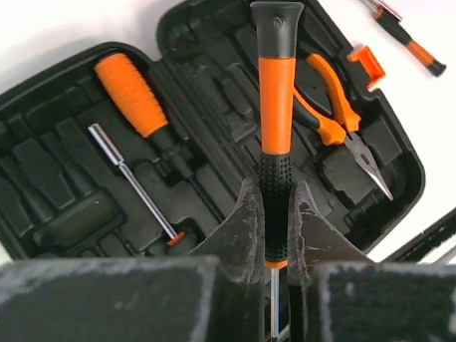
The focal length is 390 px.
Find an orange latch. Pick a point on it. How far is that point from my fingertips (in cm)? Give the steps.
Where the fingertips would meet: pixel (278, 191), depth ~ 14.9 cm
Orange latch: pixel (366, 66), depth ~ 38.7 cm
Forward = object depth - fingertip depth = 38.7 - 14.9 = 23.8 cm
Right of the fingertips ~ 8.5 cm
Down from the fingertips ~ -9.5 cm
Total distance = sqrt(forward**2 + right**2 + down**2) = sqrt(23.8**2 + 8.5**2 + (-9.5)**2) = 27.0 cm
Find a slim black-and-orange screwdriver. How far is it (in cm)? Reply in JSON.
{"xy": [276, 93], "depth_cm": 12.2}
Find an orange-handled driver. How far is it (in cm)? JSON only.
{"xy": [132, 93], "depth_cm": 28.2}
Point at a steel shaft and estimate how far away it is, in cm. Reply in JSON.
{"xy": [132, 182], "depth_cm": 28.3}
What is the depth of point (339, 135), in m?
0.342
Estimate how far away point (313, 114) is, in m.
0.337
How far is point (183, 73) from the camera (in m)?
0.298
